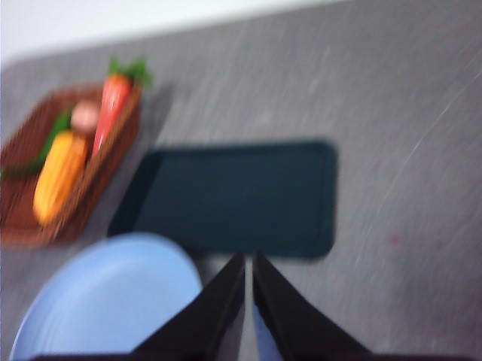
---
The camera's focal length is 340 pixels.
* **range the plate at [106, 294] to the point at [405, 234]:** 31.3 centimetres
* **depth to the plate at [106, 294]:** 36.9 centimetres
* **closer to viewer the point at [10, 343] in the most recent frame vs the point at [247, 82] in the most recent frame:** The point at [10, 343] in the most recent frame
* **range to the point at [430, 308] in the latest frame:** 27.7 centimetres
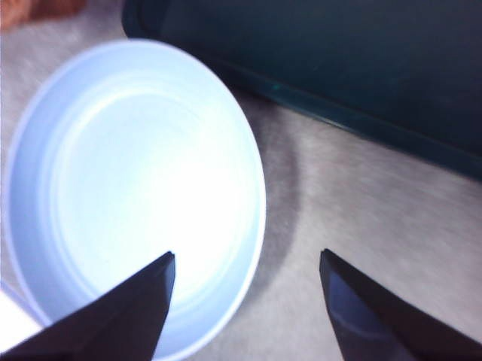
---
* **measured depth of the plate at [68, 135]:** 25.0 centimetres
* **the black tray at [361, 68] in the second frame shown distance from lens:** 17.9 centimetres
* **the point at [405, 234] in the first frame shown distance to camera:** 32.0 centimetres
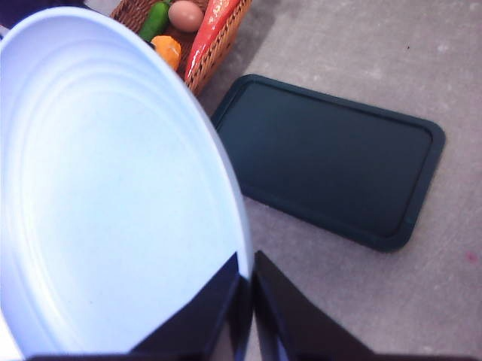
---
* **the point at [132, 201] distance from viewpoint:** 16.4 centimetres
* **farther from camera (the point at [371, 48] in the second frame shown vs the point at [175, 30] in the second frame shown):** The point at [175, 30] in the second frame shown
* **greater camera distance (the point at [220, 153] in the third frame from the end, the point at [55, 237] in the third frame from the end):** The point at [220, 153] in the third frame from the end
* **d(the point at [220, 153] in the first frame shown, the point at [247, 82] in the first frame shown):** 15.5 centimetres
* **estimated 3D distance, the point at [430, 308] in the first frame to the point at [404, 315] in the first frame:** 2.1 centimetres
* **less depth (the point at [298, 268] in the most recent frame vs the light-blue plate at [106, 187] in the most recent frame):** The light-blue plate at [106, 187] in the most recent frame
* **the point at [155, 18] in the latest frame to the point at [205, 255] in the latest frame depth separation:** 36.7 centimetres
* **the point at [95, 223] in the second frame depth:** 24.4 centimetres
